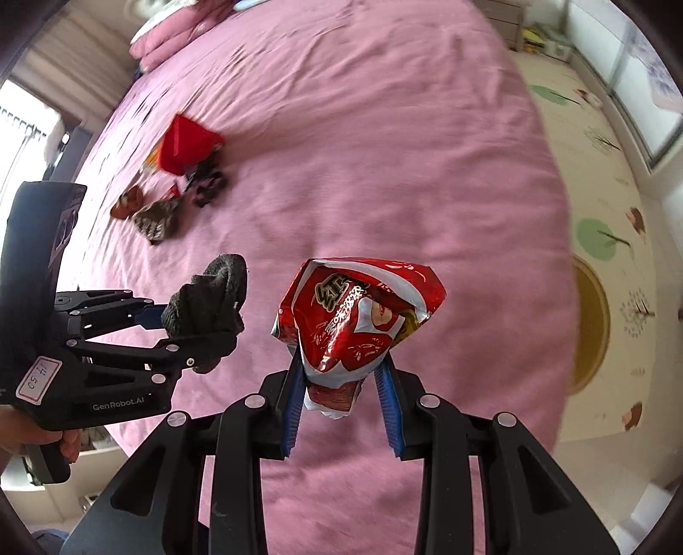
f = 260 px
**Question:** So how far away from us is the orange-brown sock near (128, 203) in this picture?
**Answer:** roughly 373 mm

**Question:** Figure out whether the crumpled red snack bag near (354, 316) or the small red wrapper near (173, 192) is nearer the camera.
**Answer:** the crumpled red snack bag

**Question:** In this picture, how far from the camera is point (484, 117)?
**Answer:** roughly 230 mm

**Question:** the depth at point (220, 144)?
**Answer:** roughly 325 mm

**Question:** How far back from the lens is the red cloth near (188, 143)?
**Answer:** roughly 273 mm

**Question:** The brown printed sock near (156, 220) farther than point (344, 506) by?
**Answer:** roughly 139 mm

**Question:** Is point (310, 362) in front of the dark red sock near (207, 188), as seen from the camera? Reply YES or NO.
**Answer:** YES

